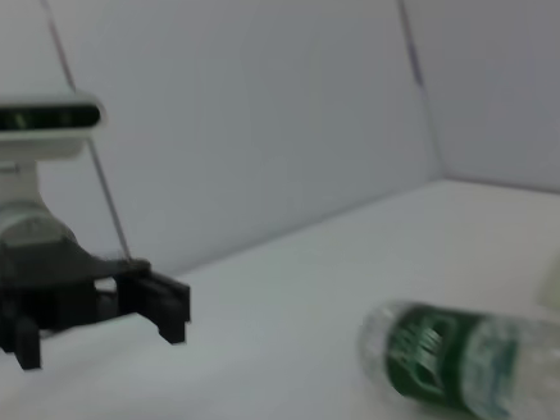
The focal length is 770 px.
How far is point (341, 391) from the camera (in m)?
0.57
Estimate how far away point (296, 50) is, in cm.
90.6
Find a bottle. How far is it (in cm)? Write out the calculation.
Position in the image: (465, 363)
Edges: (458, 415), (474, 311)
Span in the image = √((474 - 458)² + (415 - 311)²) = 105 px
Real span ≈ 6.5 cm
Depth = focal length · real span / span in the image = 770 · 6.5 / 105 = 47.7 cm
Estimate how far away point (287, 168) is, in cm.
92.9
